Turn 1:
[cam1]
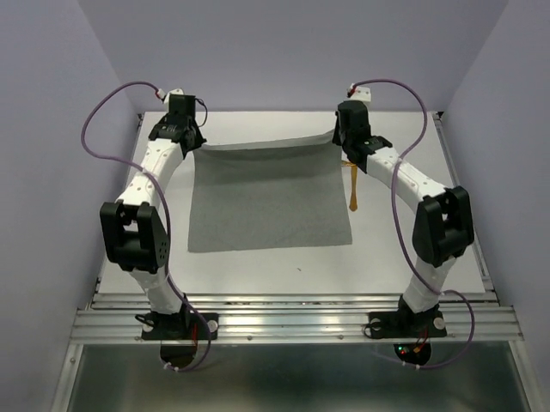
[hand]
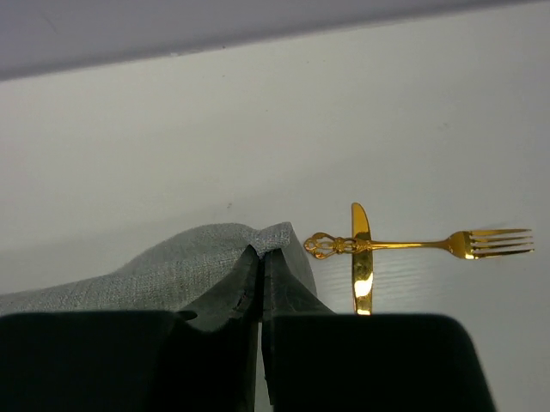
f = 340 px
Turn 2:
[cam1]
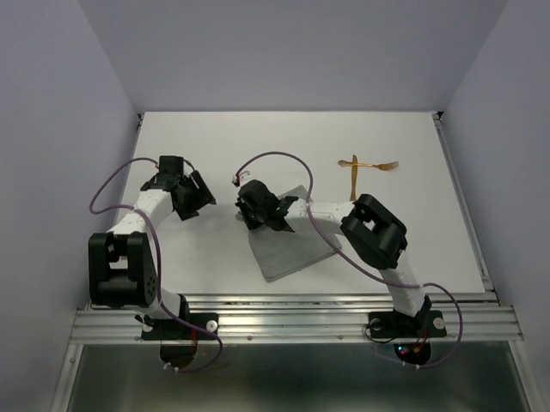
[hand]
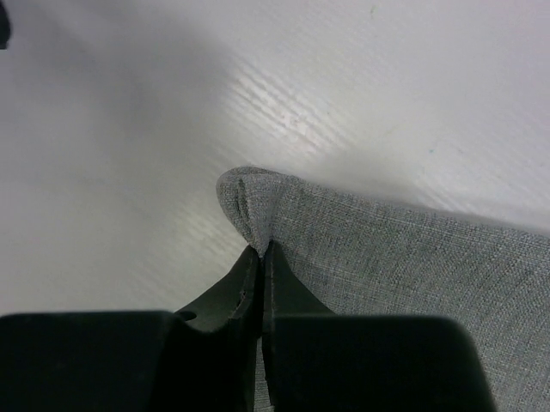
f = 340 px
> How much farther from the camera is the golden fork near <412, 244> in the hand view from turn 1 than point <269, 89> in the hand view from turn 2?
18.5 cm
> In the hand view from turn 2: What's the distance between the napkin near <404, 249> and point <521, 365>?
6.8 cm
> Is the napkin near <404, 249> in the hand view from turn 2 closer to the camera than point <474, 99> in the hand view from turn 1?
yep
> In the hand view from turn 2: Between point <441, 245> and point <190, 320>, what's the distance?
11.1 cm
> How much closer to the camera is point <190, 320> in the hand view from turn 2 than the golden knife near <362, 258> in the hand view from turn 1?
26.5 cm
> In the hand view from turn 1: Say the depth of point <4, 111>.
42.0 cm
